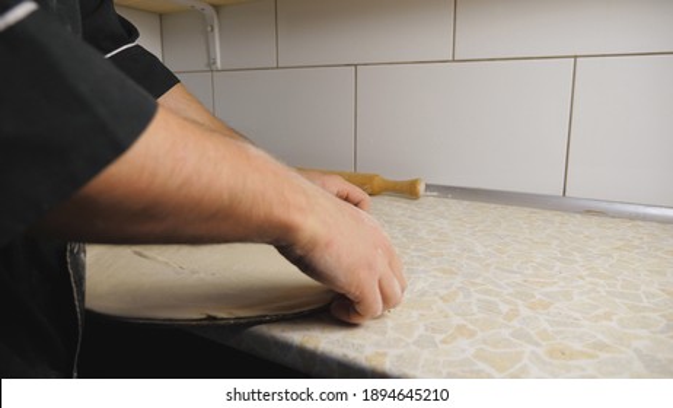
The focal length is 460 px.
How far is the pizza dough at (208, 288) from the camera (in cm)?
49.1
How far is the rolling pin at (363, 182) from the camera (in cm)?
88.1
